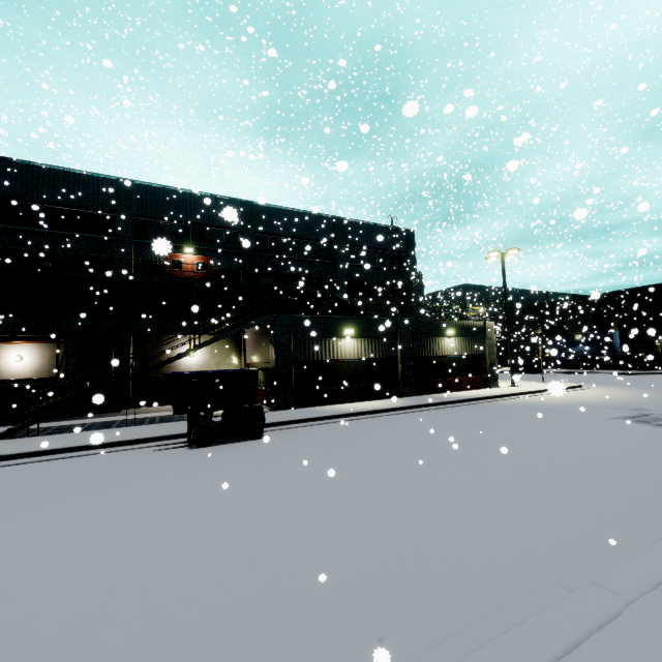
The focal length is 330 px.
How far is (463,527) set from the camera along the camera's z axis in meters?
5.21

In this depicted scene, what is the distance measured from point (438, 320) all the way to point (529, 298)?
2160 inches

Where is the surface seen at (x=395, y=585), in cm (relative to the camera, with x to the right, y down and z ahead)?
(77, 302, 392)

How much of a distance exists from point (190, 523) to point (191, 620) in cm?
237

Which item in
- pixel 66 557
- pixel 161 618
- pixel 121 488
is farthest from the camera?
pixel 121 488

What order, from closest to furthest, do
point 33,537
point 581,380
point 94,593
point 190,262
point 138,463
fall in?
point 94,593, point 33,537, point 138,463, point 190,262, point 581,380

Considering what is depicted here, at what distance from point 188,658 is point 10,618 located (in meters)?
2.29

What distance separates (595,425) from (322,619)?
503 inches

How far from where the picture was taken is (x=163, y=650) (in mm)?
3148

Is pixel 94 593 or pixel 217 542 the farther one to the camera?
pixel 217 542

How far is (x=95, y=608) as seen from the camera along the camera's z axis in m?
3.73

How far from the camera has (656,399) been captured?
56.7 feet

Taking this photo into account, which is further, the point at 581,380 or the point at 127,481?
the point at 581,380

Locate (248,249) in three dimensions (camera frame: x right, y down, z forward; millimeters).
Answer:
(-6261, -6183, 25203)

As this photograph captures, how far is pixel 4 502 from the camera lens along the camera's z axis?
6.95m

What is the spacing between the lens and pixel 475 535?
195 inches

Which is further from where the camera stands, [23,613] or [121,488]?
[121,488]

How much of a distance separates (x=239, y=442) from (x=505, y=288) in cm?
2210

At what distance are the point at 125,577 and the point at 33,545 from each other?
2188 millimetres

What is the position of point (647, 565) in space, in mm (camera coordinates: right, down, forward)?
(3496, 2592, 3662)

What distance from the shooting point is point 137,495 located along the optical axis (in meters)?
6.99

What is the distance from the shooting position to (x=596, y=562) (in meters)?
4.11

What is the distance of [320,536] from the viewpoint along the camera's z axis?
5.11m
